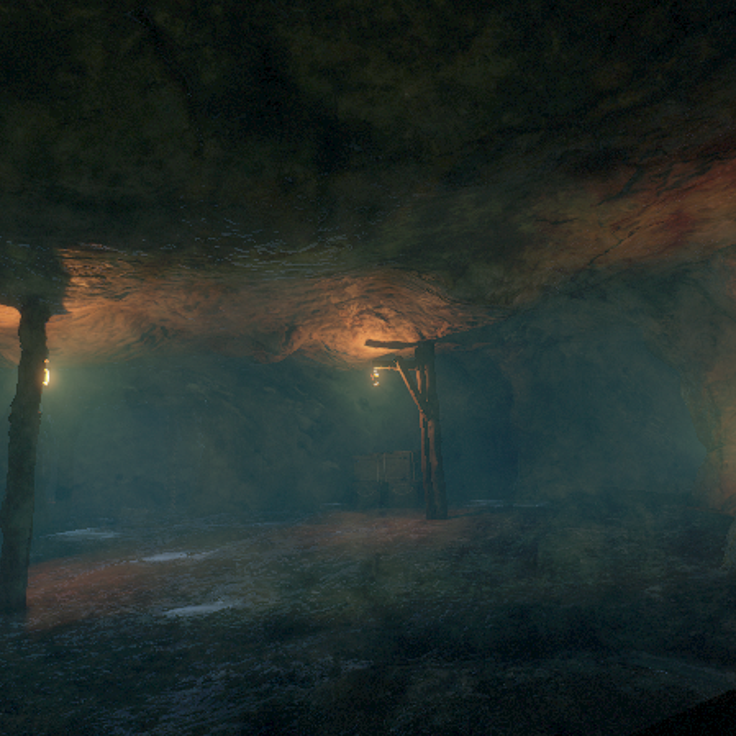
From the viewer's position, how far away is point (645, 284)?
37.4 ft

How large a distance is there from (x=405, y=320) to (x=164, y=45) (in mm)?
9556

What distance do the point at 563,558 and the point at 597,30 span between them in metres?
7.54

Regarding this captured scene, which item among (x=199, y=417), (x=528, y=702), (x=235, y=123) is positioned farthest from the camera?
(x=199, y=417)

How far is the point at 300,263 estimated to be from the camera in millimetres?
7879

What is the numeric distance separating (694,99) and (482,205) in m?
2.78

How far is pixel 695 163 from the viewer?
5494mm

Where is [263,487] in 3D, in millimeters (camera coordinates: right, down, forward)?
(-3843, 4431, 20672)

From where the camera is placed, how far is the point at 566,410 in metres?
16.7

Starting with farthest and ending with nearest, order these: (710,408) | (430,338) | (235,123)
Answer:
1. (430,338)
2. (710,408)
3. (235,123)

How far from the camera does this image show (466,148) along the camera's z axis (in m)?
5.03

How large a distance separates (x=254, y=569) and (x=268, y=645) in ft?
13.1

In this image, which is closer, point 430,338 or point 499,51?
point 499,51

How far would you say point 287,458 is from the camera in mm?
21010

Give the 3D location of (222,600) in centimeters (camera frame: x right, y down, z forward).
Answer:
(-201, 325, 793)

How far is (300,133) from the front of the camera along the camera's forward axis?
4832mm

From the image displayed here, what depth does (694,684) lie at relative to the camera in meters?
3.87

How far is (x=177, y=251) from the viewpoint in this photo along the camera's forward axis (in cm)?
702

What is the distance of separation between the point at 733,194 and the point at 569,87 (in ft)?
13.5

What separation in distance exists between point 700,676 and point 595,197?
5253 mm

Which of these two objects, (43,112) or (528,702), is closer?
(528,702)

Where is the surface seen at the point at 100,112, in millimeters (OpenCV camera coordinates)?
(-2056, -1996, 4156)

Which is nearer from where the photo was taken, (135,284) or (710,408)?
(135,284)
